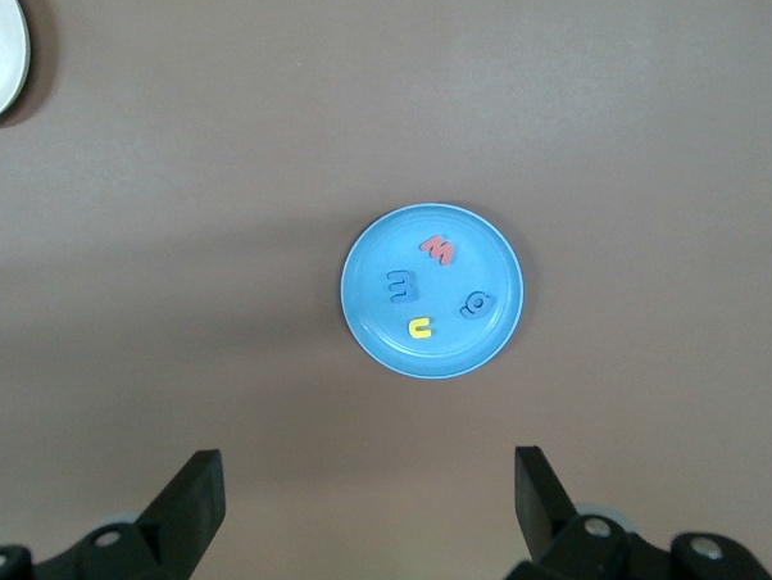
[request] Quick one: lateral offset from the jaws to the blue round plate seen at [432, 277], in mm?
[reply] Right by 47 mm
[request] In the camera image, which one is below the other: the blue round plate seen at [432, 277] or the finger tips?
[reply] The finger tips
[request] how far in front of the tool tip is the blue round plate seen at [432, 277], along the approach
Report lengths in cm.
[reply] 39.5 cm
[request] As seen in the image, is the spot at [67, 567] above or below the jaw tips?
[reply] Below
